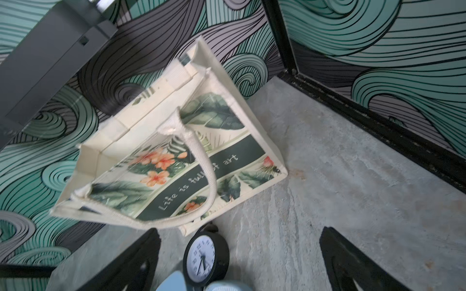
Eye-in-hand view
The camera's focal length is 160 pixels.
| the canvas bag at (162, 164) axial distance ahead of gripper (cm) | 13.9 |
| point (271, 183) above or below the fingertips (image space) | above |
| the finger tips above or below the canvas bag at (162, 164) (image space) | below |
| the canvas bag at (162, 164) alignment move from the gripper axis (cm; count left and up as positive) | 11.3, -4.5 |
